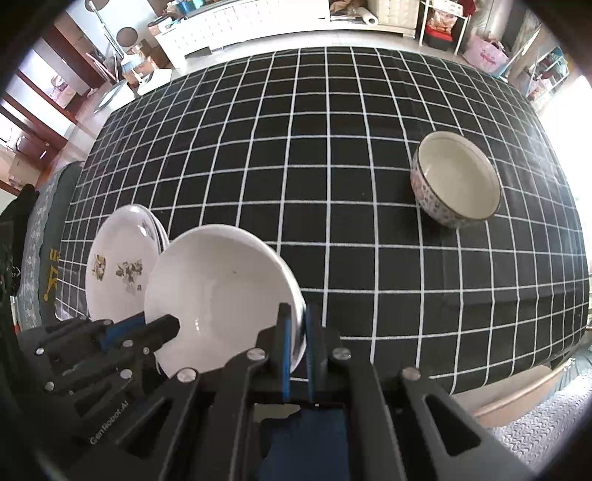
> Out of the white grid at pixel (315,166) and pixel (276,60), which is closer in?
The white grid at pixel (315,166) is nearer.
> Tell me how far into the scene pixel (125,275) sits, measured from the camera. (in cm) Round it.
Its depth is about 24 cm.
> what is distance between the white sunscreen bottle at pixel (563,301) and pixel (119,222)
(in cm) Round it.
I can't see the white sunscreen bottle here.
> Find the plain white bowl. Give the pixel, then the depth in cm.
(221,292), 15 cm
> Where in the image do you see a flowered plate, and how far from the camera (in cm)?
(118,269), 24 cm
